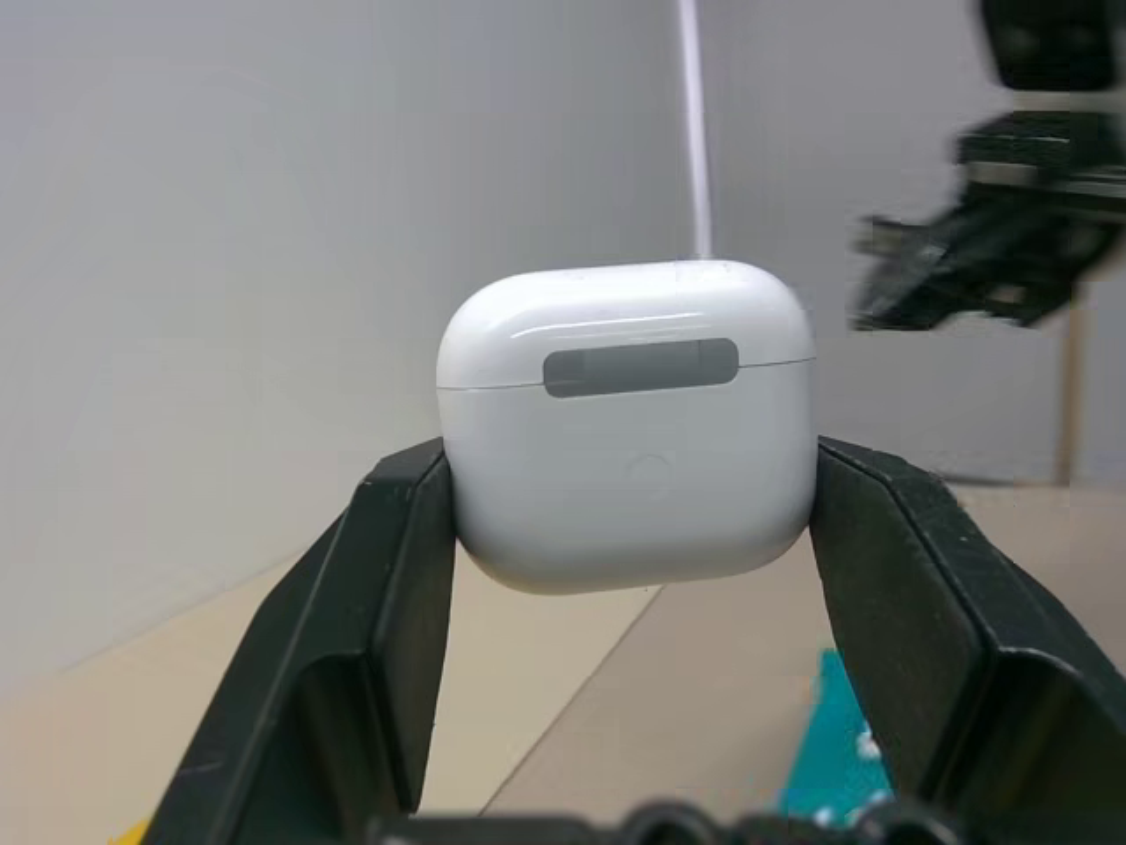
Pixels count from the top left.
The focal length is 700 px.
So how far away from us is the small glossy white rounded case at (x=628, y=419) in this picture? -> 9 centimeters
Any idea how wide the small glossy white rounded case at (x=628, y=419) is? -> 5 centimeters
